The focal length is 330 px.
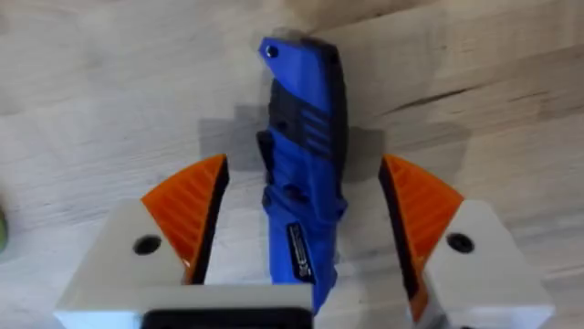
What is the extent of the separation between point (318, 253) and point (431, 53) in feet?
0.478

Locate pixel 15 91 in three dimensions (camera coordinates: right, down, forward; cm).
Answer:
(-18.6, -4.5, 22.1)

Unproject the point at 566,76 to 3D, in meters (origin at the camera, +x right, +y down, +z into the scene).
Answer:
(0.169, -0.052, 0.208)

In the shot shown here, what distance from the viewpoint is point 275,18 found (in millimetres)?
198

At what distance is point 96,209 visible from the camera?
0.255 meters

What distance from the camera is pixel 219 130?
0.744ft

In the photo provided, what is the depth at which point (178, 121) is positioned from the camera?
225 millimetres

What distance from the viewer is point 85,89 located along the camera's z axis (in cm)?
21.8

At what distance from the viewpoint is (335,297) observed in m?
0.290

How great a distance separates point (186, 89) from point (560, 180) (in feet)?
0.883

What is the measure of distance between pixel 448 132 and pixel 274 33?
0.131 meters

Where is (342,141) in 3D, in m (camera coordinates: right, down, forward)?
(0.028, -0.011, 0.198)

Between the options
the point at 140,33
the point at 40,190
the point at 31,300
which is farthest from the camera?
the point at 31,300

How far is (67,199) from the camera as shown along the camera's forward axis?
25.2cm

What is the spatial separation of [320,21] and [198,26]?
0.073 meters

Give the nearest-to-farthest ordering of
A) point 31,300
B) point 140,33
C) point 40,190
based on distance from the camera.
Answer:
1. point 140,33
2. point 40,190
3. point 31,300

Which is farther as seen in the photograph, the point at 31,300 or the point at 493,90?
the point at 31,300

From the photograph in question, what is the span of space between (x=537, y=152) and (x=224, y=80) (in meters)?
0.218

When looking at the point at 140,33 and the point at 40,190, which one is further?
the point at 40,190

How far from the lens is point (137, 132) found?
229 mm

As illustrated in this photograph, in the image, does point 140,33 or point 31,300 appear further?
point 31,300

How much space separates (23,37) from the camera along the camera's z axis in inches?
8.18

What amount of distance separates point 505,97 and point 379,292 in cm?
18.2
